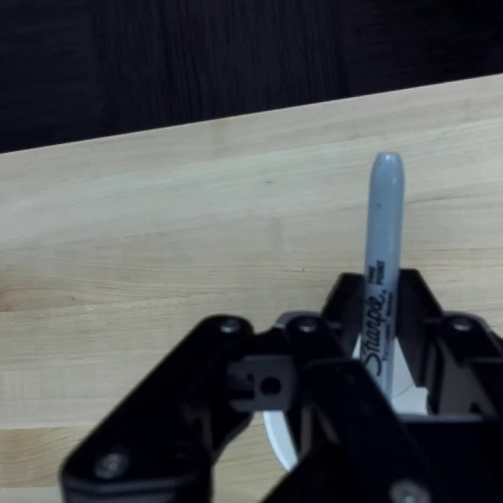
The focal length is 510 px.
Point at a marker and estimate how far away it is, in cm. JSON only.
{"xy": [387, 173], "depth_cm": 15.9}
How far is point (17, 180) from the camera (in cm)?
35.6
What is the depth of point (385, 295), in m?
0.16
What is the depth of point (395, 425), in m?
0.09
